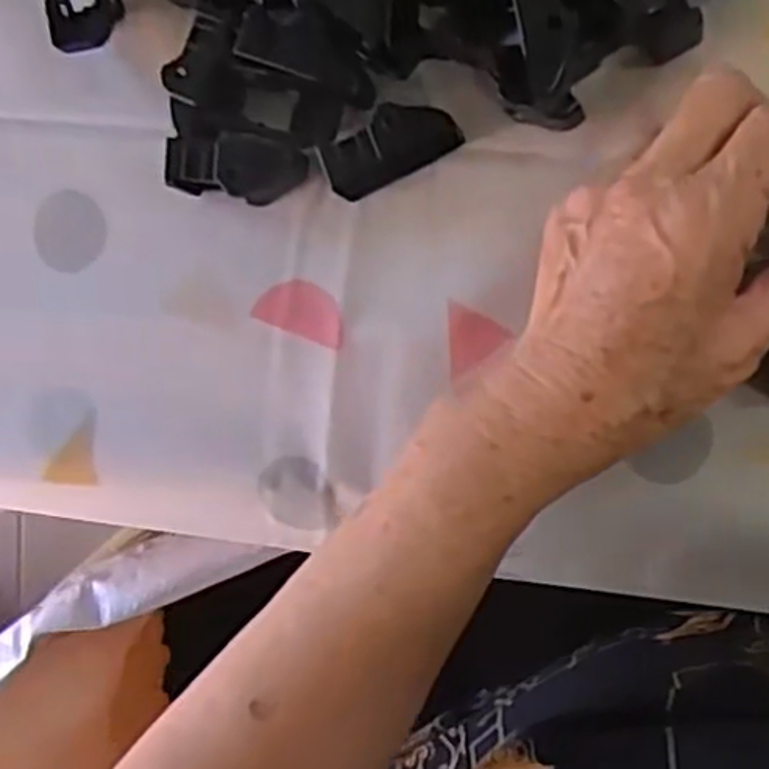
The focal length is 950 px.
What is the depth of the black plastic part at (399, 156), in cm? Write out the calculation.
Edges: (328, 180), (450, 115)
True size ≈ 5.0 cm
Size in pixels = √((450 - 328)² + (180 - 115)²) = 138 px
Depth = focal length × true size / size in pixels = 950 × 5.0 / 138 = 34.4 cm
